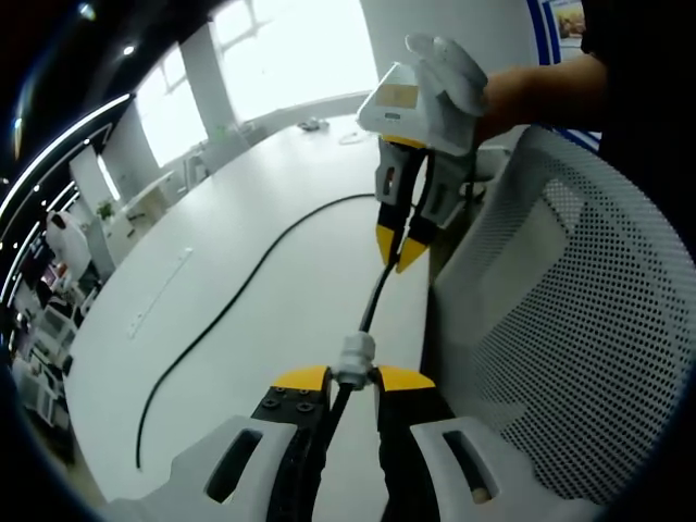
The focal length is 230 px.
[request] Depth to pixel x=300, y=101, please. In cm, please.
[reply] It's 188.3 cm away.
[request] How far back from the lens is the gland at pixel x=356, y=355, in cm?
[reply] It's roughly 11.6 cm from the lens.
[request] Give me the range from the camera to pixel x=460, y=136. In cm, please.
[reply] The camera is 10.8 cm from pixel x=460, y=136.
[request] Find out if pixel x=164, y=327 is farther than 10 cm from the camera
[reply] yes
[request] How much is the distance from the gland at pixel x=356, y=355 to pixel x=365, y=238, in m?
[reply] My estimate is 0.298 m.
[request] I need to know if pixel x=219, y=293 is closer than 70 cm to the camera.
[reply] yes
